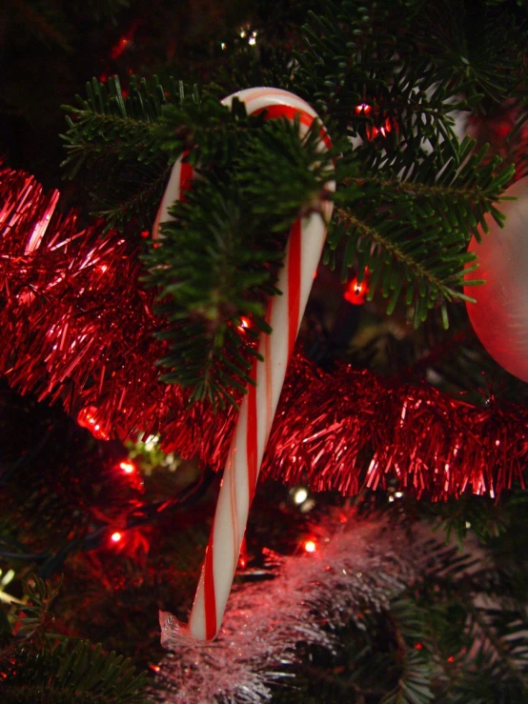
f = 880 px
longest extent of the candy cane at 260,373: 15.0 centimetres
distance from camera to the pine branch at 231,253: 18.9 centimetres
